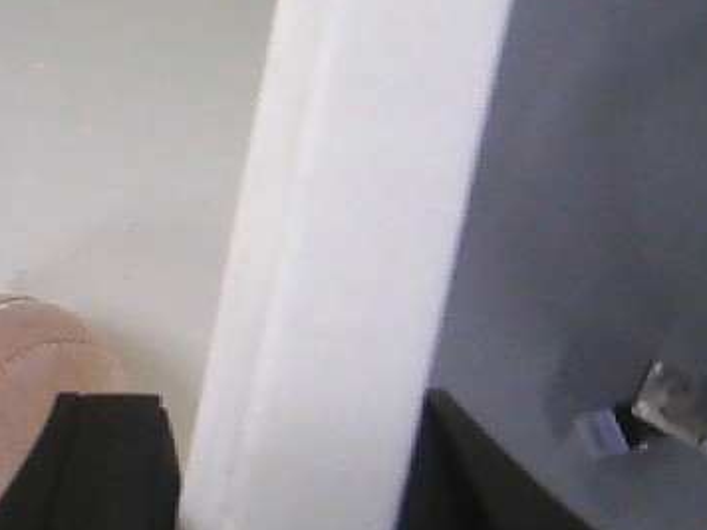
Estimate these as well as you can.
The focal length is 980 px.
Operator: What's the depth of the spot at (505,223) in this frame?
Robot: approximately 116.2 centimetres
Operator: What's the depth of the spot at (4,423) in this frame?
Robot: approximately 23.3 centimetres
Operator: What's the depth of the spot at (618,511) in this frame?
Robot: approximately 121.8 centimetres
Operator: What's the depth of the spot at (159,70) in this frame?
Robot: approximately 29.8 centimetres
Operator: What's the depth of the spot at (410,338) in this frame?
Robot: approximately 8.8 centimetres
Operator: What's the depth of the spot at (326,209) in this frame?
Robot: approximately 8.4 centimetres
